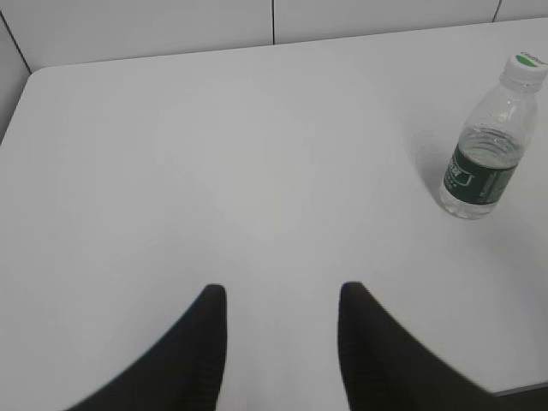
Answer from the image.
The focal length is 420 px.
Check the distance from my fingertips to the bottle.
Roughly 29.2 centimetres.
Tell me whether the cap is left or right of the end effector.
Right.
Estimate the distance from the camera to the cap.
Roughly 33.0 centimetres.
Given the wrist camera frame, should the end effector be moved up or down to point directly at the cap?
Up.
